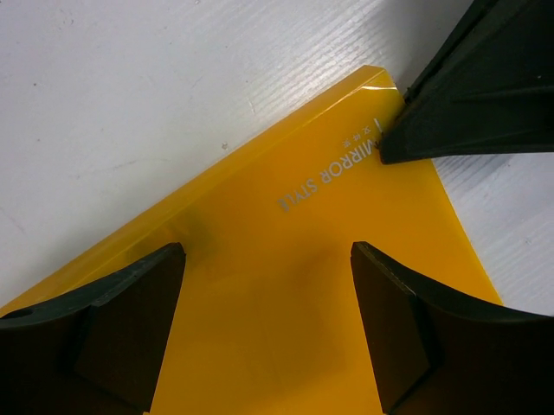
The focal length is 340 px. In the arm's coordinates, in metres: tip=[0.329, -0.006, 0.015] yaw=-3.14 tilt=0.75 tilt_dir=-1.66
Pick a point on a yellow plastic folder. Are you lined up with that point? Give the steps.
Yellow plastic folder: at (268, 339)
Going straight down, the gripper lands at: (265, 244)
Error right in the picture: about 0.002 m
Error up in the picture: about -0.051 m
Picture right, in the arm's axes = (cos(yaw), sin(yaw)) = (cos(-3.14), sin(-3.14)) = (-1.000, -0.002)
Picture up, in the arm's axes = (-sin(yaw), cos(yaw)) = (0.002, -1.000)
Move = error right * picture right + error up * picture up = 0.002 * (-1.000, -0.002) + (-0.051) * (0.002, -1.000) = (-0.002, 0.051) m
Goal = tip + move = (0.329, -0.006) + (-0.002, 0.051) = (0.327, 0.045) m
Distance to move = sqrt((-0.002)^2 + 0.051^2) = 0.051 m
Lined up (within 0.02 m)? 0.051 >= 0.02, so no
